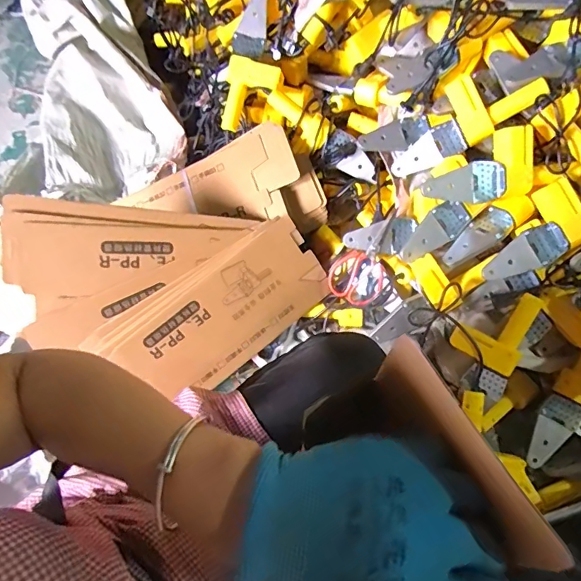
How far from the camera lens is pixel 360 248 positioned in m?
0.849

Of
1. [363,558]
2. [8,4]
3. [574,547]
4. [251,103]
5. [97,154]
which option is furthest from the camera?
[8,4]

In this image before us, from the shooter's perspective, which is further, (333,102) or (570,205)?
(333,102)

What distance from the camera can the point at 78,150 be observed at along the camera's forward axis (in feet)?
3.908

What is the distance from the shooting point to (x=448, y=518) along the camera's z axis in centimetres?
21.2

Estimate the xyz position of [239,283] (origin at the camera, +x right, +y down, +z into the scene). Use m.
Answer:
(-0.096, -0.014, 0.839)

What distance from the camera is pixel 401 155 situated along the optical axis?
2.815ft

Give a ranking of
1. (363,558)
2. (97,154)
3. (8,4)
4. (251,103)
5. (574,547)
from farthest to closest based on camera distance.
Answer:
(8,4) → (97,154) → (251,103) → (574,547) → (363,558)

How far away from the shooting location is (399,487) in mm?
214

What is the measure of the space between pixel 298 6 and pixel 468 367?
0.742 metres

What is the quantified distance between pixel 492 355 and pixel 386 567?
2.184 feet

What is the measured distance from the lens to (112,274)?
2.611ft

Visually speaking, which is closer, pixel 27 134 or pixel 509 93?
pixel 509 93

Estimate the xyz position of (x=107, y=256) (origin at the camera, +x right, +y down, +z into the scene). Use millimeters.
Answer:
(-326, -60, 787)

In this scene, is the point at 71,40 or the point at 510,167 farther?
the point at 71,40

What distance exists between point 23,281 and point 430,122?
79.5 centimetres

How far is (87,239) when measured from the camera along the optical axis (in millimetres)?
768

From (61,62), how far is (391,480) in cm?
155.5

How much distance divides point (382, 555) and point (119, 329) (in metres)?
0.698

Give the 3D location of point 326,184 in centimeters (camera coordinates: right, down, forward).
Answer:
(7.8, -23.2, 96.9)

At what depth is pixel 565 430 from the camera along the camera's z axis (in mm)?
783

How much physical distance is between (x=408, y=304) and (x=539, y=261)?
0.753ft

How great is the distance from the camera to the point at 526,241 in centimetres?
75.8
